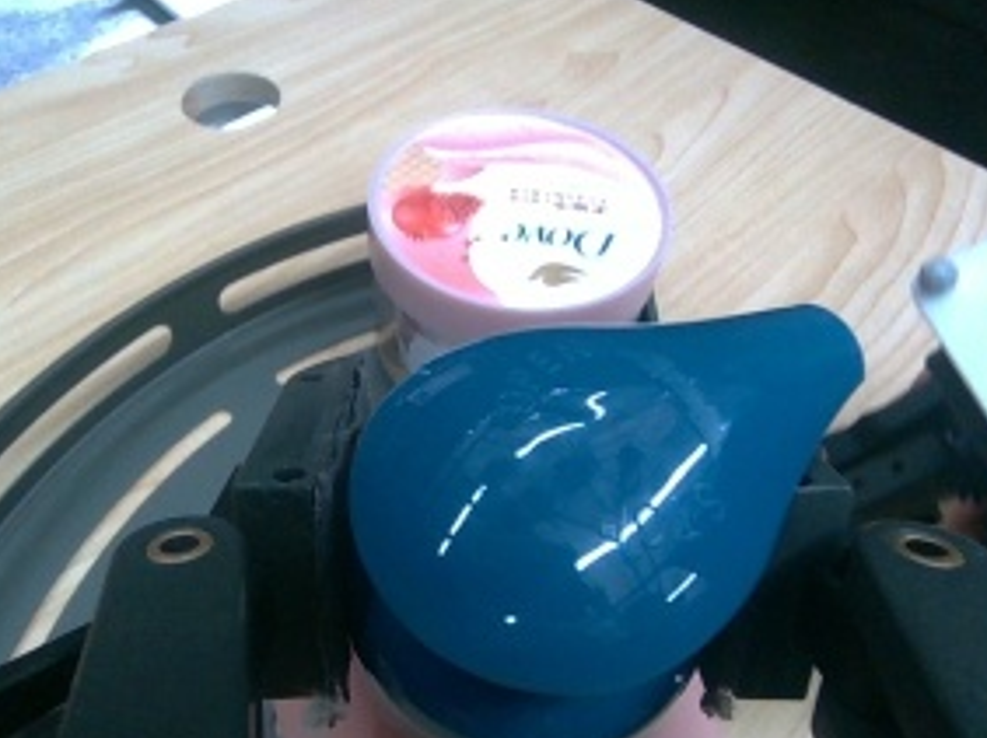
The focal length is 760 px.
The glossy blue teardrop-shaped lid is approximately 4.5 cm in width.
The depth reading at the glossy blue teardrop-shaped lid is 7.4 cm.
